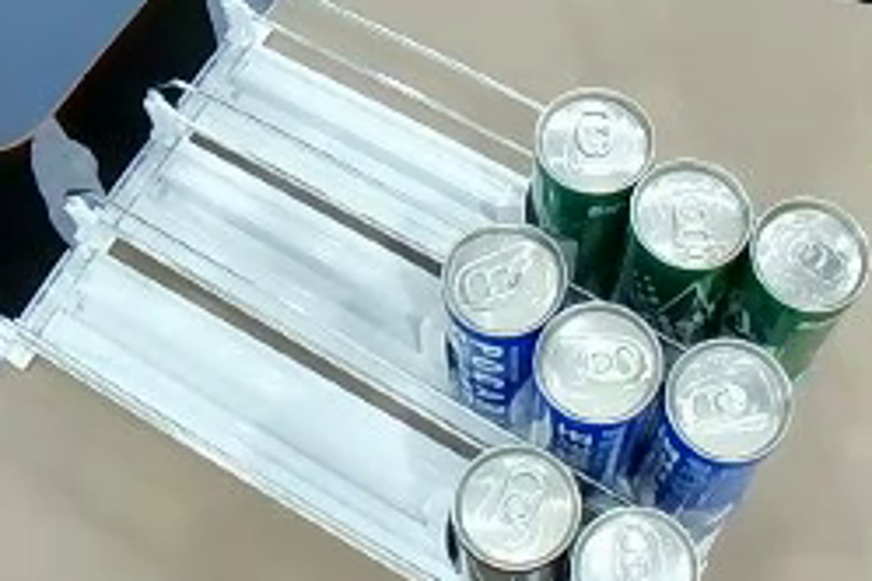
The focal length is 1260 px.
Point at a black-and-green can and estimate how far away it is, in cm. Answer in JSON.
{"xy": [593, 131], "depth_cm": 52.6}
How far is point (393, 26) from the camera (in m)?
0.713
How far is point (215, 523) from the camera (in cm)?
64.1
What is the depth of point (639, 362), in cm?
49.2
